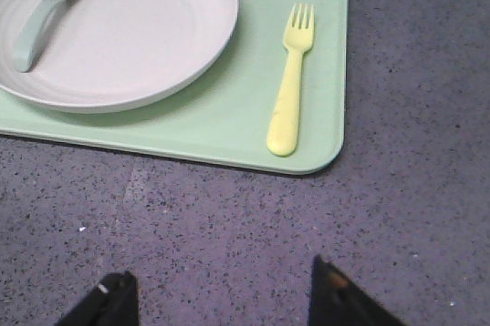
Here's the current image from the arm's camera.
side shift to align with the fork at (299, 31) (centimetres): right: 7.0
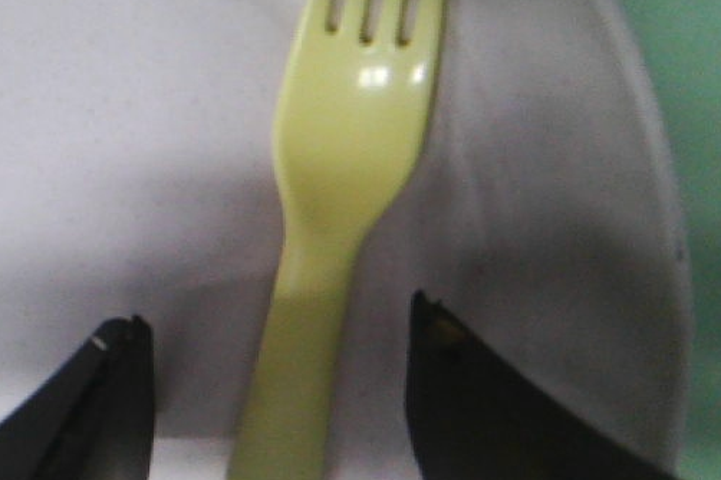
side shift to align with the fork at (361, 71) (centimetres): right: 1.3
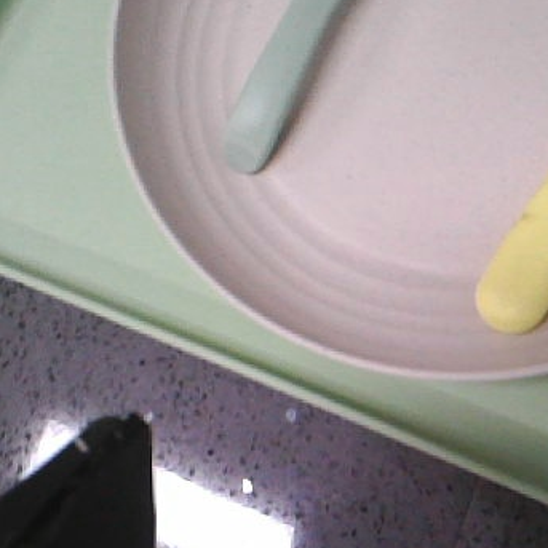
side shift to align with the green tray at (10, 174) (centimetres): left: 12.6
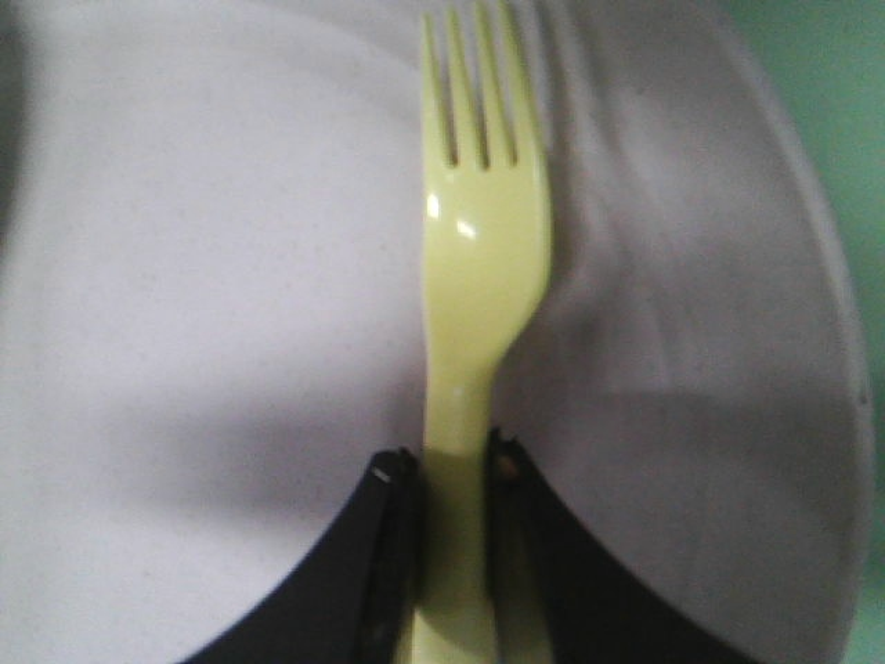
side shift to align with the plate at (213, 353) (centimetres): left: 4.5
